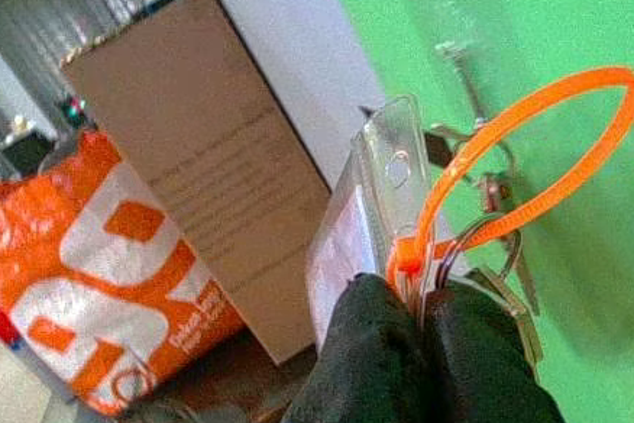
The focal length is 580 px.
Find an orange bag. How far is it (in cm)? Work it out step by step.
Position in the image: (93, 271)
Opposite edges: (22, 182), (166, 378)
Span in pixels = √((166 - 22)² + (378 - 182)²) = 243 px
Actual span ≈ 30.3 cm
Depth = focal length × actual span / span in pixels = 580 × 30.3 / 243 = 72.3 cm
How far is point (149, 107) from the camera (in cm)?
56.4
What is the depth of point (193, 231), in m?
0.611
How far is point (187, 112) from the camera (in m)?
0.572
